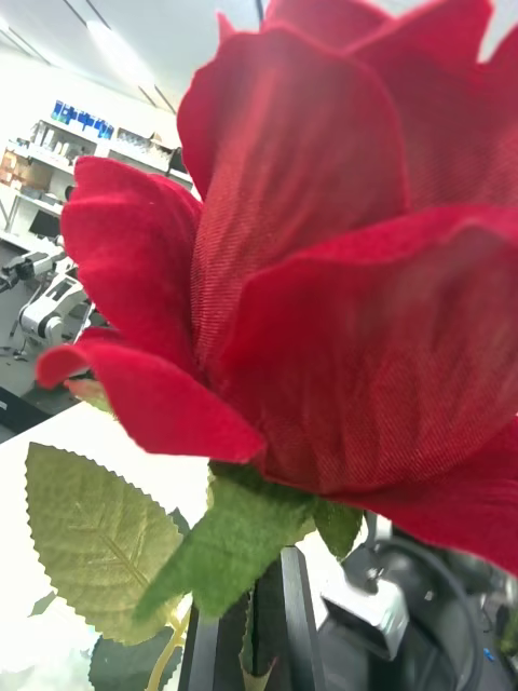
Q1. Which sits in front relative to the camera, the point at x=165, y=85 or the point at x=30, y=635?
A1. the point at x=30, y=635

Q2. In this picture, how far from the camera is the point at x=113, y=70?
A2. 16.9 feet

Q3. what is the distance from camera to the point at x=116, y=73 minus the distance to the point at x=206, y=27
A3. 5.2 feet

Q4. Estimate depth: the point at x=136, y=14.
A4. 12.6 feet

Q5. How distant is the point at x=206, y=27 from the point at x=30, y=635?
A5. 14.6 feet

Q6. Estimate, in the real 3D scene, the distance from the point at x=36, y=597 to the point at x=113, y=70.
A6. 20.1 feet

